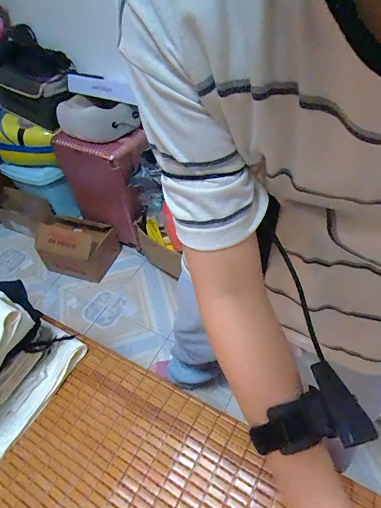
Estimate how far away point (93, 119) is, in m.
1.216
